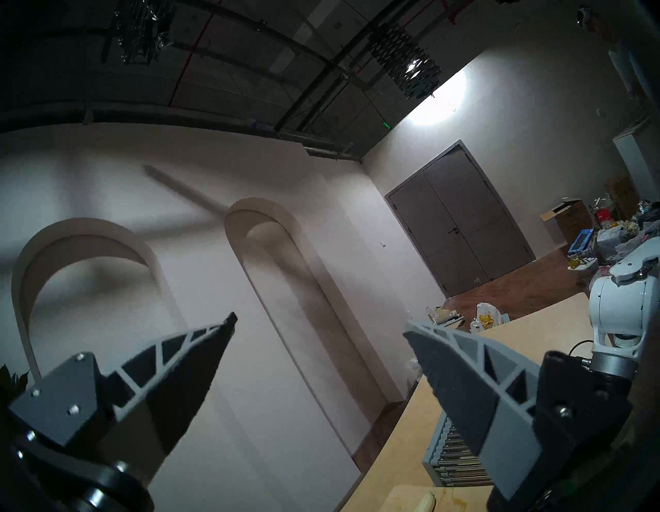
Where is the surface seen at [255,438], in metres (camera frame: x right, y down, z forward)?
(-0.364, 0.998, 1.240)

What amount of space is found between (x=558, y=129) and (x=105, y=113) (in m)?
5.075

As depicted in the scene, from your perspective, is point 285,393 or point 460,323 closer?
point 285,393

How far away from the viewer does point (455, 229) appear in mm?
4001

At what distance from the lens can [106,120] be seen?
155.9 cm

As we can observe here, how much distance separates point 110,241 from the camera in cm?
139.2

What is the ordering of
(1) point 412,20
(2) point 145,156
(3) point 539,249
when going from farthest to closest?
(1) point 412,20, (3) point 539,249, (2) point 145,156

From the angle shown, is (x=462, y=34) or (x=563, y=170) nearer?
(x=563, y=170)

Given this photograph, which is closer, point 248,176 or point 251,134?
point 248,176

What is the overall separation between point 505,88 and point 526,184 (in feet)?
4.702

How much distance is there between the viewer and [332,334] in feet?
7.350

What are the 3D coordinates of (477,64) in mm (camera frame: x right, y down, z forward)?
(2343, -2872, 3184)

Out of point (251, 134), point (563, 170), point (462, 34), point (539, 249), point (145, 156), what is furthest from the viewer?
point (462, 34)

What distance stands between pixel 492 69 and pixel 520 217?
7.394ft

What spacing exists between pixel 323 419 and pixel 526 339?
1347mm

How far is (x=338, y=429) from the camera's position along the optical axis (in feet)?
5.899

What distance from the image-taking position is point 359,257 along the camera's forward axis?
2.791 meters

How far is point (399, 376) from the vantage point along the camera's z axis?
2.247m

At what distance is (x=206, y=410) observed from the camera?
1.315 meters

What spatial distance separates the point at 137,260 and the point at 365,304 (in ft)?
6.272

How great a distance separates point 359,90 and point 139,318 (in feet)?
17.388

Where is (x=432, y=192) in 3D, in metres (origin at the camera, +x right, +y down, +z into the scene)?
(1.850, -1.031, 4.105)

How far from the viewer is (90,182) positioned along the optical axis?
1.271m
